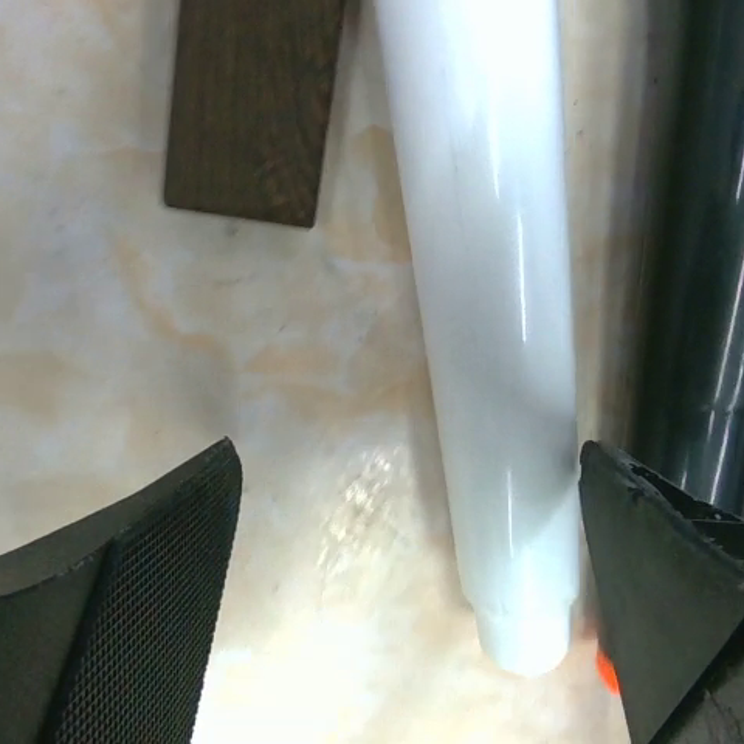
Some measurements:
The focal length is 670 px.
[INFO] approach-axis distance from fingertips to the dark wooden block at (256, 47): 43 mm
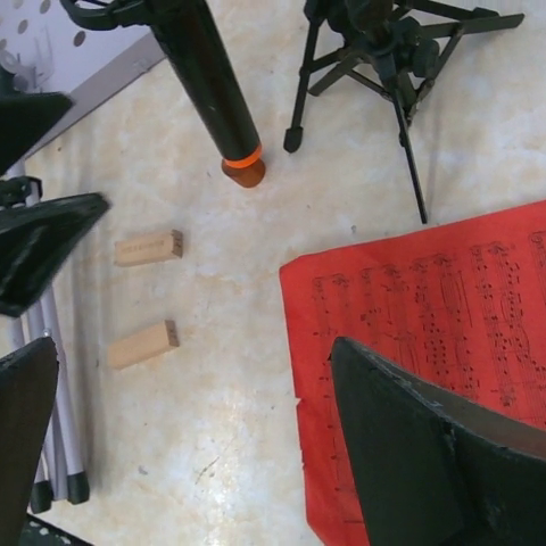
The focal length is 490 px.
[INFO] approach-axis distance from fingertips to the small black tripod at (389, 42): 217 mm
